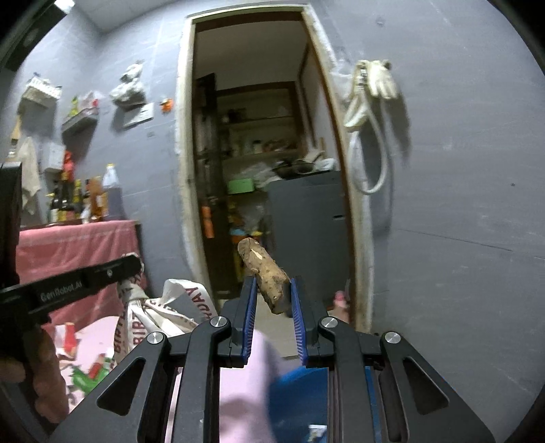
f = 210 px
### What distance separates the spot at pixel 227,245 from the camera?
I'd say 160.9 cm.

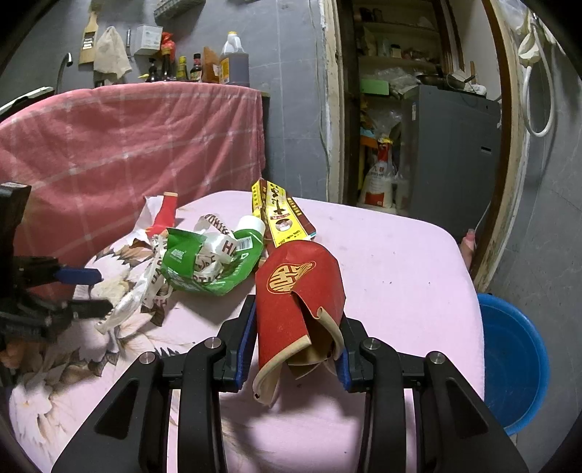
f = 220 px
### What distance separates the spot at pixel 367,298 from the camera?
I'd say 17.2 cm.

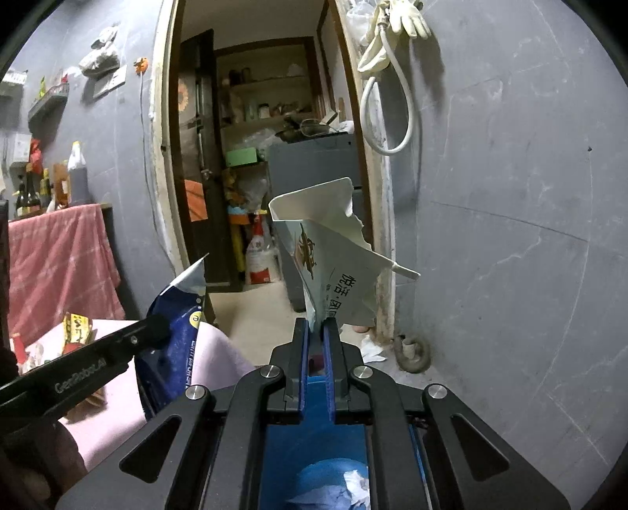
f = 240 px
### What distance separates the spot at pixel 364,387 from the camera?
I'd say 7.1 cm.

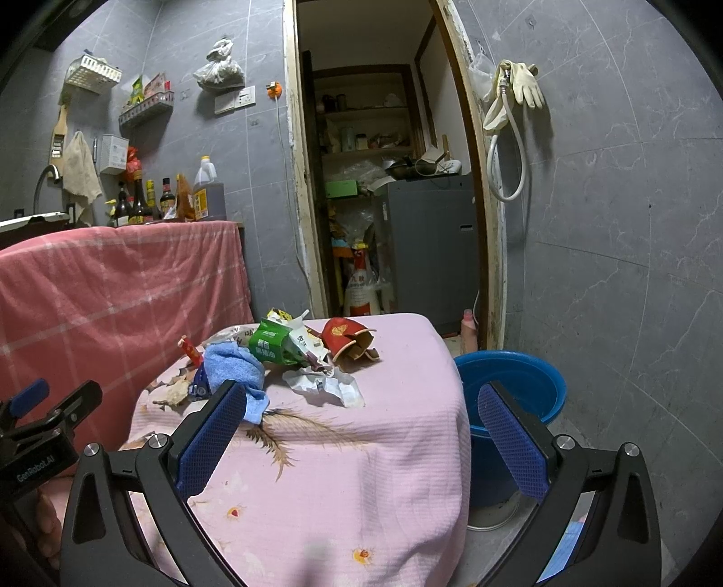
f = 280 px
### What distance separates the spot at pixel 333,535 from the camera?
I'd say 14.7 cm.

